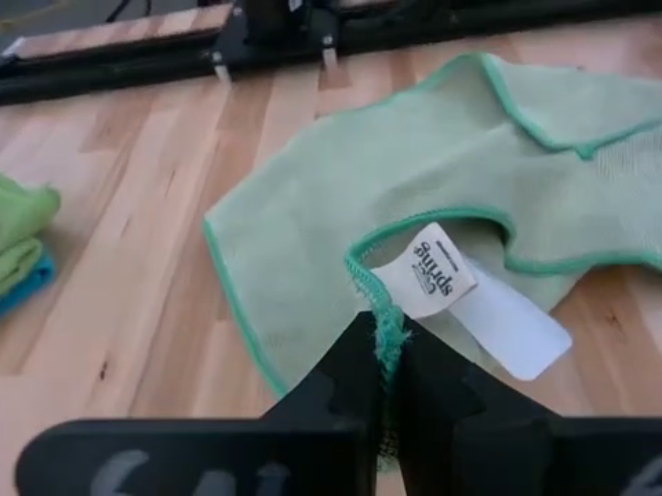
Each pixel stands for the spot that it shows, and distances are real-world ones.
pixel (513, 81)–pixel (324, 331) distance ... 23.2 centimeters
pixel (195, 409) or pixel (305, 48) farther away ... pixel (305, 48)
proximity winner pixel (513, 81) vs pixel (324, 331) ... pixel (324, 331)
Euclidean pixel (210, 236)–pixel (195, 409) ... 11.6 centimeters
